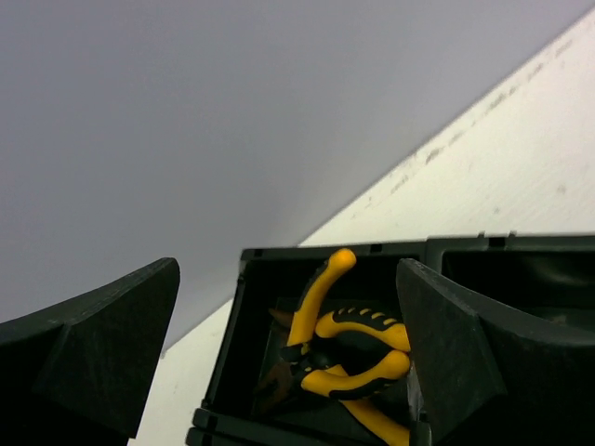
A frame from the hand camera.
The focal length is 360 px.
- Test item: indicate whether the pliers seen at (310, 371) is located left or right of the gripper.
- Right
- Estimate how far from the lens the pliers seen at (310, 371) is. Round it.
- 22 centimetres
